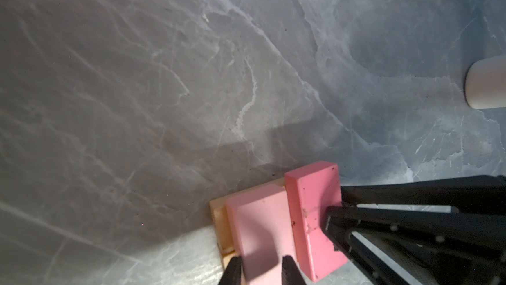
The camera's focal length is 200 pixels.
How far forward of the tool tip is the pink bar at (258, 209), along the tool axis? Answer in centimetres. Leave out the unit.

1.2

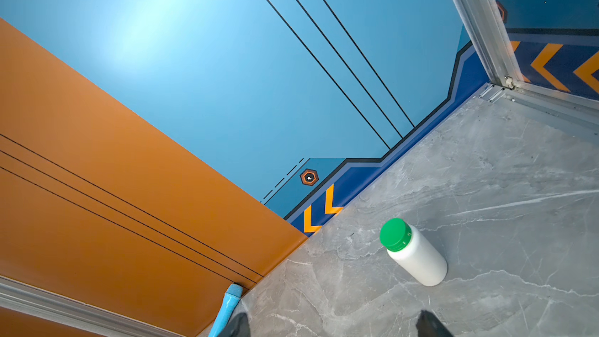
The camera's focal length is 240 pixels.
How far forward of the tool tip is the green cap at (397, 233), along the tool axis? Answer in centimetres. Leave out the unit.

18.4

